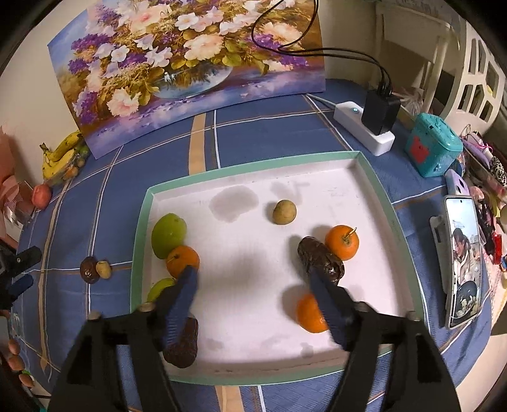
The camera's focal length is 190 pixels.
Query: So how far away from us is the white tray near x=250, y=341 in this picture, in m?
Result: ~0.161 m
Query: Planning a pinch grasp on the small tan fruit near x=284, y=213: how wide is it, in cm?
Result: ~2.5 cm
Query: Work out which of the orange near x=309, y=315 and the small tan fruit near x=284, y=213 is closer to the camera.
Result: The orange
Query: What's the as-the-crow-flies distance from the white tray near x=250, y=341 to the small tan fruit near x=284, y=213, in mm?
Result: ~134 mm
